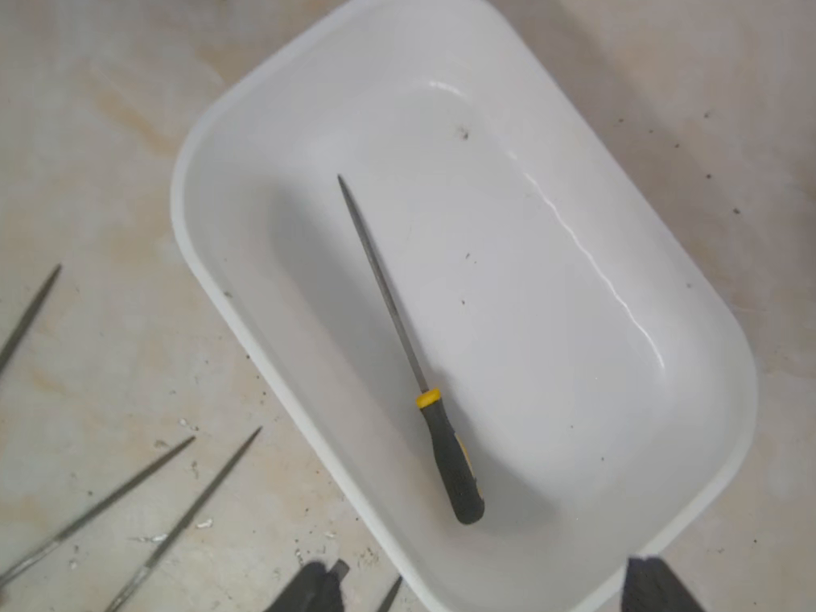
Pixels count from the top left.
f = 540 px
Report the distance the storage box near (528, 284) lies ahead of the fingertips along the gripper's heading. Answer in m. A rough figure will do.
0.18 m
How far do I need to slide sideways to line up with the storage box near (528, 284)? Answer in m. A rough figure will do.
right by 0.02 m
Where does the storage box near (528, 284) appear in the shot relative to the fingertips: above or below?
above
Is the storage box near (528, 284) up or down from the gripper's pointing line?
down
